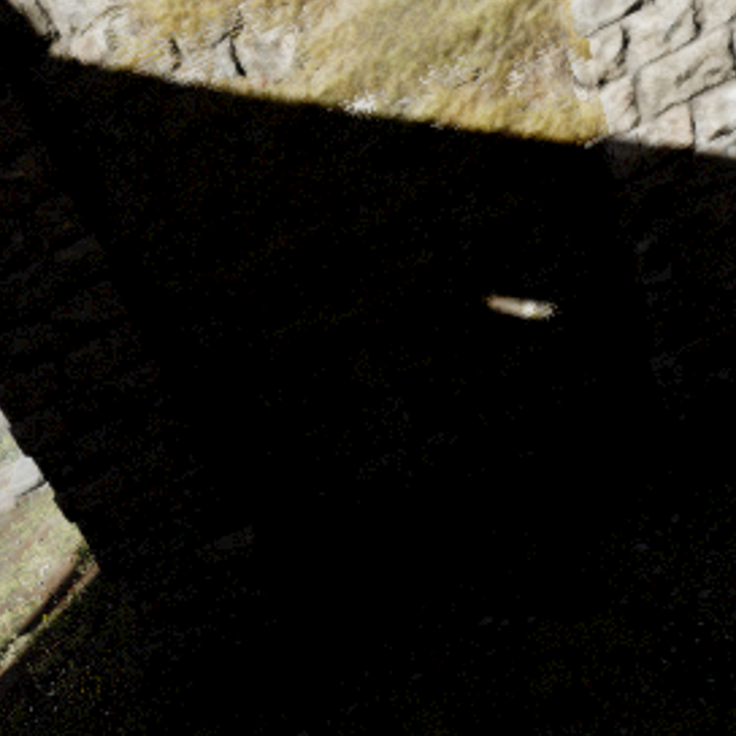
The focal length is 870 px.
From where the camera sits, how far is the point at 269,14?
6.24 meters

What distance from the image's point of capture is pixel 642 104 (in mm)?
6660

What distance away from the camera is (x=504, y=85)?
676cm

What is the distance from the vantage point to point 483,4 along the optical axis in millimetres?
6512

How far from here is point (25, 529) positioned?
14.6 metres

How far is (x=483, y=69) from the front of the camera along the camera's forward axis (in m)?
6.65

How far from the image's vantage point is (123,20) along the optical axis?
6098mm

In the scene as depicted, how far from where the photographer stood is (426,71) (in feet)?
21.6

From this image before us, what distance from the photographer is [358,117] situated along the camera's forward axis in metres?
6.61

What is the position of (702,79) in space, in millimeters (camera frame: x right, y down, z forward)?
(2052, -1738, 6694)
